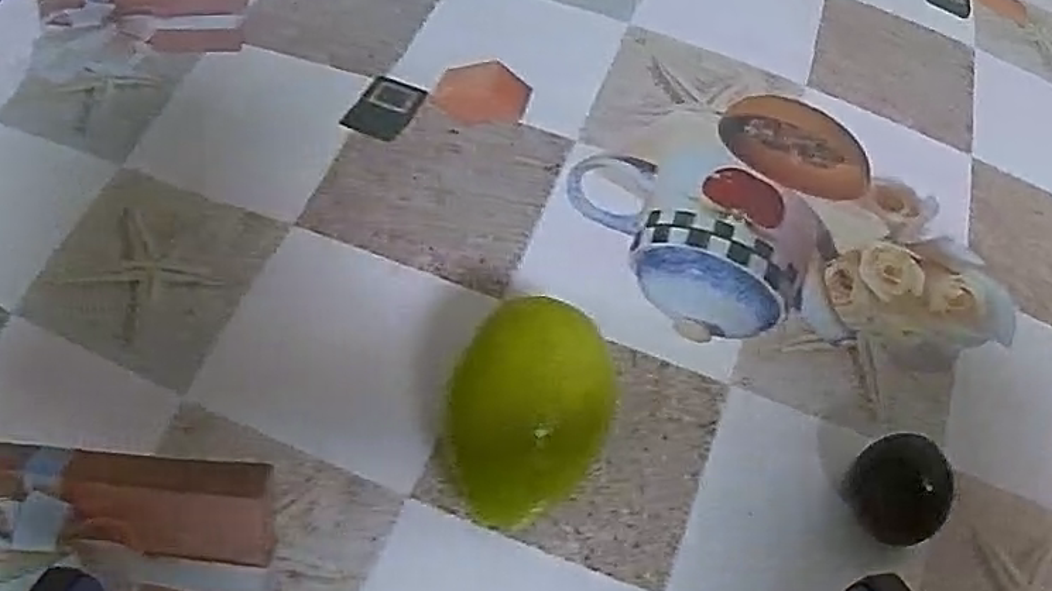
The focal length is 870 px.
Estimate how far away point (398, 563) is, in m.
0.204
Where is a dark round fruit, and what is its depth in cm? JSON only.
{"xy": [900, 483], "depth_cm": 19.1}
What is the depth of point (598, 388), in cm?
19.6
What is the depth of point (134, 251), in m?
0.250
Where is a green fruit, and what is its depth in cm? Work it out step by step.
Pixel: (531, 387)
Edges: (474, 516), (577, 310)
Apparent span = sqrt((577 - 474)**2 + (516 - 310)**2) = 230 px
Real span ~ 5.3 cm
Depth = focal length * real span / apparent span = 870 * 5.3 / 230 = 20.0 cm
